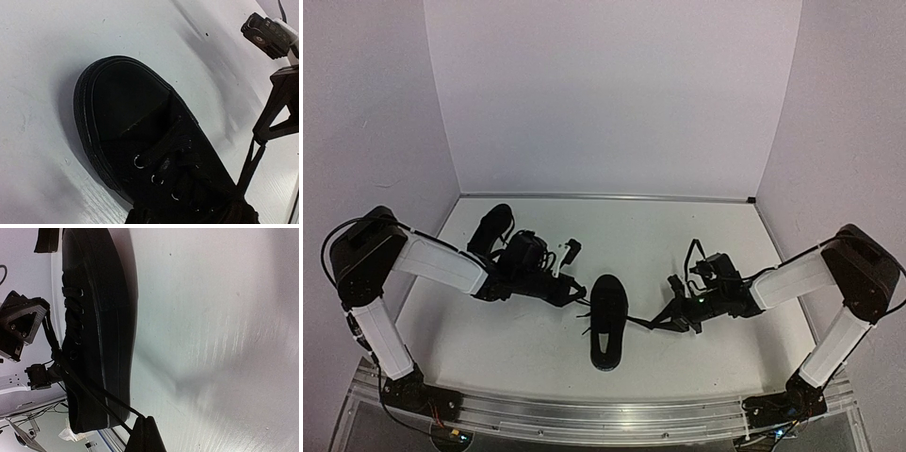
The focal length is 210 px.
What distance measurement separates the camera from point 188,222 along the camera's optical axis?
0.443 ft

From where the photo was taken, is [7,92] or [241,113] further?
[241,113]

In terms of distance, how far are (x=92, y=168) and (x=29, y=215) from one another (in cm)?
5.8

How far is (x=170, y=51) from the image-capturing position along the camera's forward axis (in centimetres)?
23.4

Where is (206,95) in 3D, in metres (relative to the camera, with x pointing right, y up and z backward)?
(0.066, 0.018, -0.241)

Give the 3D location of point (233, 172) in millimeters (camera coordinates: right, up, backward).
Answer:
(95, -69, -224)

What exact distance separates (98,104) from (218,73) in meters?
0.190

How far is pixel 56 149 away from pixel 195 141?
10.4 centimetres

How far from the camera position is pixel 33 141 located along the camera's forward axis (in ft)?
0.449

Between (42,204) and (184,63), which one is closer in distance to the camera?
(42,204)

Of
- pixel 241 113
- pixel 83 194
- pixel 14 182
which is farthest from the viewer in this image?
pixel 241 113

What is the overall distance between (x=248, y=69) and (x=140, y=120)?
255 mm

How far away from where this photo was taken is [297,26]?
0.463m

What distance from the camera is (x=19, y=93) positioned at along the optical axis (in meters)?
0.141

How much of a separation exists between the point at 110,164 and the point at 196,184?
60 millimetres

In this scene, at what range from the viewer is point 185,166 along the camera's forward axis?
0.137 meters

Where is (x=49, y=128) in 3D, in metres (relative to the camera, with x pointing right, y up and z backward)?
(-0.073, -0.012, -0.146)

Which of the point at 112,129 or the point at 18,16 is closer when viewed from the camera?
the point at 112,129

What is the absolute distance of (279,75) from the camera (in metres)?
0.221

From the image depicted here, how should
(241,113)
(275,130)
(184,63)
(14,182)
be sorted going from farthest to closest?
1. (241,113)
2. (184,63)
3. (275,130)
4. (14,182)

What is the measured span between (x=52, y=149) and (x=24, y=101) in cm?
4.3

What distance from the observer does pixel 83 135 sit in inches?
5.16

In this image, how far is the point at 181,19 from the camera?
267mm
